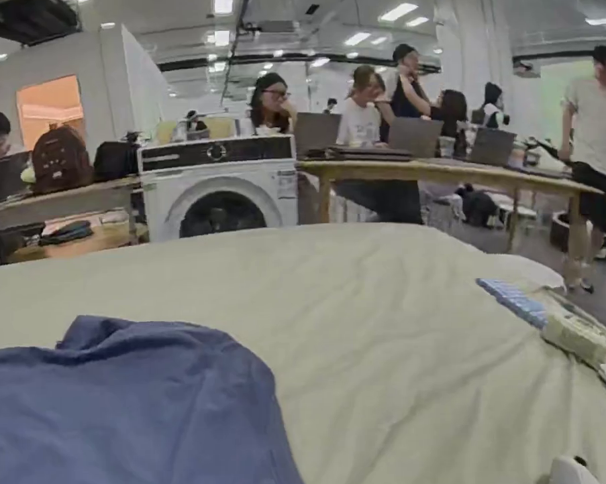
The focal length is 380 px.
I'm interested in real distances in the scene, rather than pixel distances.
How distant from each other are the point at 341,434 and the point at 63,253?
1693mm

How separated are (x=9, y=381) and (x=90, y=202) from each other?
1.212 meters

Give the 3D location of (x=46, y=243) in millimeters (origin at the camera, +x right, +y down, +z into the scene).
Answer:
(-1354, -53, 1744)

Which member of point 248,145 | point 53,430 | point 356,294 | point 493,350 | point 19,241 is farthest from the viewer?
point 19,241

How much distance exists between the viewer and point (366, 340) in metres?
0.495

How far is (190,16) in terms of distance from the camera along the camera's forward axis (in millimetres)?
6750

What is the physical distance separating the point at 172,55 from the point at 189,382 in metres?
8.161

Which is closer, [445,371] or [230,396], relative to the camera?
[230,396]

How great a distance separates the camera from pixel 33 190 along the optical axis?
1.266 meters

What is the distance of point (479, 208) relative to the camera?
378.7 cm

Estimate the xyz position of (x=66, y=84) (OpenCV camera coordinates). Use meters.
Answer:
(-3.480, -2.797, 5.131)

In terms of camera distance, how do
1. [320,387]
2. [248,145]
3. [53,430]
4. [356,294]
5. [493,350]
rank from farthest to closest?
[248,145]
[356,294]
[493,350]
[320,387]
[53,430]

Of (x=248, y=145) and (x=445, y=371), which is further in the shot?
(x=248, y=145)

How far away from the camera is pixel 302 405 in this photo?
0.362 meters

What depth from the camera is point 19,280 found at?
29.87 inches

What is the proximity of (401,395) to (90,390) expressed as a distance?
34.2 centimetres

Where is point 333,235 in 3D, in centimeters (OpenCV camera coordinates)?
(8.0, -1.8, 102.6)

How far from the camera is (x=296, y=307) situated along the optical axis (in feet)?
1.918

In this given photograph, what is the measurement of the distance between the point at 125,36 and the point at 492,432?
6.873m

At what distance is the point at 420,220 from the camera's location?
2.420 m

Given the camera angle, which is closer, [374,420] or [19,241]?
[374,420]

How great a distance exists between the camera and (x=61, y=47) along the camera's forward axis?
4.939 meters

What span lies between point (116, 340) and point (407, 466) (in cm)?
34.9
